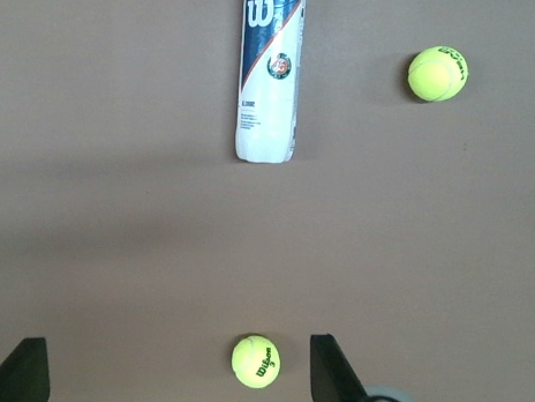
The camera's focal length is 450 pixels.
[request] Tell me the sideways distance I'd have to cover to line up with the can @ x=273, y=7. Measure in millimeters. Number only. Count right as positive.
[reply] 88
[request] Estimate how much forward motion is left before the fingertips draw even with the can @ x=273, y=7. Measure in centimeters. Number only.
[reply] 37.2
